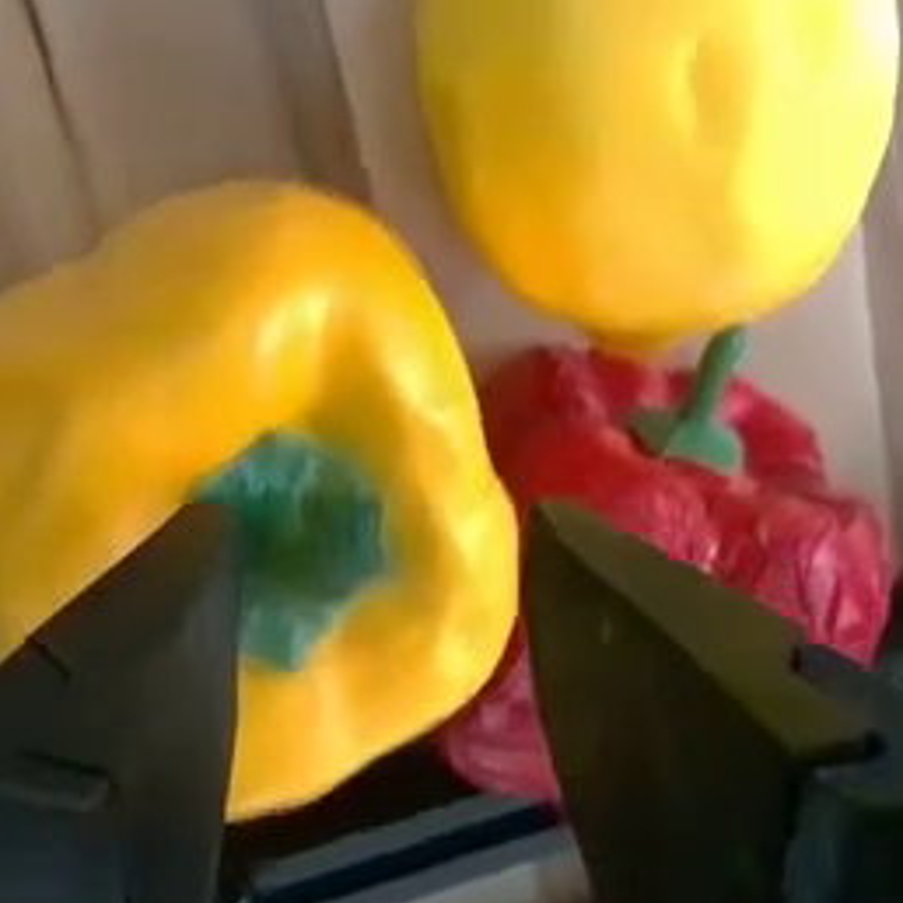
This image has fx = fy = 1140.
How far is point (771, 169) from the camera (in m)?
0.141
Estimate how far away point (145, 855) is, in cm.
6.4
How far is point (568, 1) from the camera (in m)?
0.136
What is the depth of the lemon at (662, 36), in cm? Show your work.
Physical size ≈ 6.0 cm
Edge pixels: (418, 36), (897, 36)
Size in the image = 897 − 418 = 479 px
Distance = focal length × physical size ÷ size in the image = 1140 × 6.0 ÷ 479 = 14.3 cm
